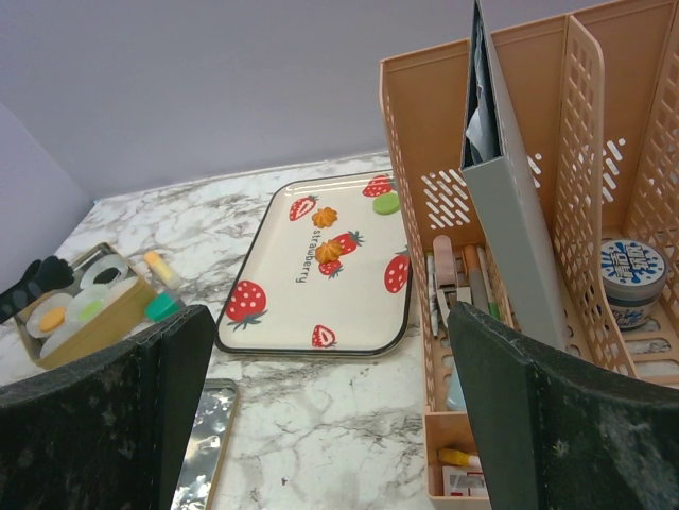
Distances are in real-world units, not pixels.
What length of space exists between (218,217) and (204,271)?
14.0 centimetres

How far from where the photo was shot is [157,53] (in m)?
0.726

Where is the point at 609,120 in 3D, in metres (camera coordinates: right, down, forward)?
(0.262, -0.135, 0.404)

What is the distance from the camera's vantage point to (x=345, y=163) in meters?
0.797

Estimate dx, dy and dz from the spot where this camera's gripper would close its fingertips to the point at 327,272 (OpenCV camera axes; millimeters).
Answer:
(-17, 1, 453)

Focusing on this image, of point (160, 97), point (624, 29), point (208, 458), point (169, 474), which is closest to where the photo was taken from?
point (169, 474)

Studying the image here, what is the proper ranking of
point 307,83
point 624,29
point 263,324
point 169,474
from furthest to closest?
1. point 307,83
2. point 263,324
3. point 624,29
4. point 169,474

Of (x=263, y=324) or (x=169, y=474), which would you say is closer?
(x=169, y=474)

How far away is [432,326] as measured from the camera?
1.549 ft

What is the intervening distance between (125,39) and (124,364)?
81.2 cm

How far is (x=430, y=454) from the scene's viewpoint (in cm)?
33.1

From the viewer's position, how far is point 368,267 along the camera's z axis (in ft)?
1.922

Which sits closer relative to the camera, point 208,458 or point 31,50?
point 208,458

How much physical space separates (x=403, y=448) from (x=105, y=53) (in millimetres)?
813

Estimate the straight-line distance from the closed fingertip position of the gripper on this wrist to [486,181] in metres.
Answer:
0.101

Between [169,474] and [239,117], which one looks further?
[239,117]

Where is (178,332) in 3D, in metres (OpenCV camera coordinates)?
(-0.048, 0.022, 0.121)

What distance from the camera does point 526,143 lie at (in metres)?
0.427

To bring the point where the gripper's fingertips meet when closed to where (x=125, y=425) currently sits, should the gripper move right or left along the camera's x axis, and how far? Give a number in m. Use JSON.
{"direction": "left", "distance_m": 0.043}

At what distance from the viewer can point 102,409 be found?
0.274ft

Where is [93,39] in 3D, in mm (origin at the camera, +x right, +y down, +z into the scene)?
(-440, -385, 725)

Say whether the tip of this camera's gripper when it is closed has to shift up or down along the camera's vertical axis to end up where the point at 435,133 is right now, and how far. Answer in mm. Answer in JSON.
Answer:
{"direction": "up", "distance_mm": 150}

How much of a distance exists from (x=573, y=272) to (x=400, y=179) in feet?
0.709

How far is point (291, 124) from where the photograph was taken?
78.9 centimetres

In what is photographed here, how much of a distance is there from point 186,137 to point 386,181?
0.438 m

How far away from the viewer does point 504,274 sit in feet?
0.779

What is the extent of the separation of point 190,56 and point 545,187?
622mm
